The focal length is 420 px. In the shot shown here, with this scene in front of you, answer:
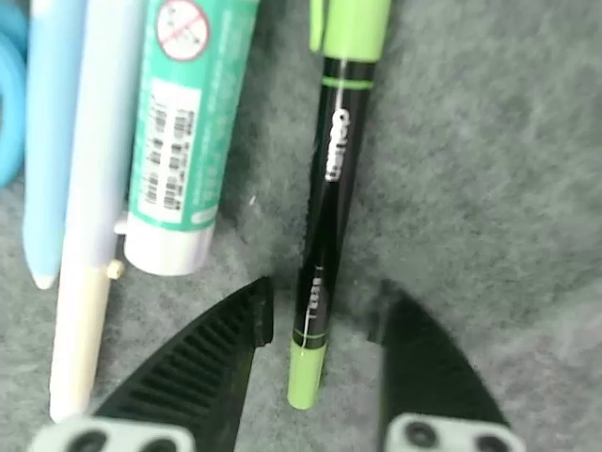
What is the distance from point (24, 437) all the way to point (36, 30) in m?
0.144

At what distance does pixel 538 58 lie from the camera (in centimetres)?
9.3

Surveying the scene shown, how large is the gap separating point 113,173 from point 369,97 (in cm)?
6.2

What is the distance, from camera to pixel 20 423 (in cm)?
15.1

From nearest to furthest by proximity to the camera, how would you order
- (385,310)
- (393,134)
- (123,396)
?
(123,396) → (393,134) → (385,310)

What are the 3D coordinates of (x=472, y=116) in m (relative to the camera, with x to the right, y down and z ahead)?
(0.038, -0.025, 0.098)

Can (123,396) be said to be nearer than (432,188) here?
Yes

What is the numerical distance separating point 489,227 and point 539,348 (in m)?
0.046

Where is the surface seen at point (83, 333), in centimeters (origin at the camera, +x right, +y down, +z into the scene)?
(-6.3, 3.0, 11.9)

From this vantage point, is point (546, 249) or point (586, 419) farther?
point (586, 419)

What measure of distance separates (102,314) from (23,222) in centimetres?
3.2

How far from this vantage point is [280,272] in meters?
0.118

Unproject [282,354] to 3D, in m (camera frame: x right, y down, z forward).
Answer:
(-0.009, 0.040, 0.131)

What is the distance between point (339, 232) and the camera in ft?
0.324

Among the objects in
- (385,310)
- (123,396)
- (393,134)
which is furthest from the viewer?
(385,310)

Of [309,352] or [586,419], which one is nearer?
[309,352]

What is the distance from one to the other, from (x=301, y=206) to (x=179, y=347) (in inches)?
1.75

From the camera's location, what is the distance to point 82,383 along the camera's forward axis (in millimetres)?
130

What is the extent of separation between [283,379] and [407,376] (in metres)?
0.056

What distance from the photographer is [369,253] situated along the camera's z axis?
11.5 centimetres

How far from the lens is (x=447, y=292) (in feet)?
0.392

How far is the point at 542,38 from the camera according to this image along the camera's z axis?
0.091m

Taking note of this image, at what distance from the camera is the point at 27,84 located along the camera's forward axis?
95mm
